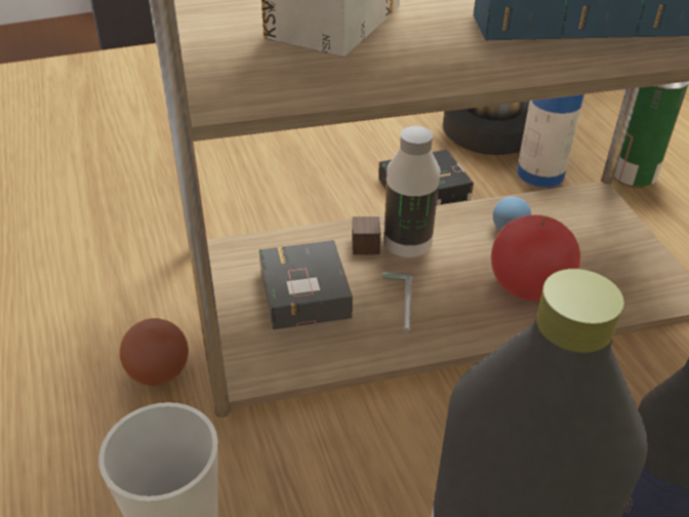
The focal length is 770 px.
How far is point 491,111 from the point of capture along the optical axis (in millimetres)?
922

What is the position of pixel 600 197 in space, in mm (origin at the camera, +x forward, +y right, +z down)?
(854, 286, -68)

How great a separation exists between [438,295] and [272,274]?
0.16 meters

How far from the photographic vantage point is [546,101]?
0.82m

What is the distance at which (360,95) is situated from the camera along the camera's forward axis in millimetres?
493

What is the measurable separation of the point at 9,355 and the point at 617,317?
56.5 cm

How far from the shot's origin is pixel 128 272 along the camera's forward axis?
76.6 centimetres

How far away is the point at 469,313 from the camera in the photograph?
712 mm

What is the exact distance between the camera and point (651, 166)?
2.834 ft

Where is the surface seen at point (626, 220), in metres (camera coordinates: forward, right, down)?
(0.823, 0.304, -0.041)

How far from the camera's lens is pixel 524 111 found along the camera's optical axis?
37.34 inches

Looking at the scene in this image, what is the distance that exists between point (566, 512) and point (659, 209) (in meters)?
0.62

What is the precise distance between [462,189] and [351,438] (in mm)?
346

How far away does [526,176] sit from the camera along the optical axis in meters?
0.89

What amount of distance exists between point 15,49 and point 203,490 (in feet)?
8.45

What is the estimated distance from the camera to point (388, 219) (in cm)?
75.8

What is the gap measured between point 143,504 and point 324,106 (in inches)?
10.38

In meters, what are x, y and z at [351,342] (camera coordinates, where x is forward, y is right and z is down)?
(0.683, 0.006, 0.075)
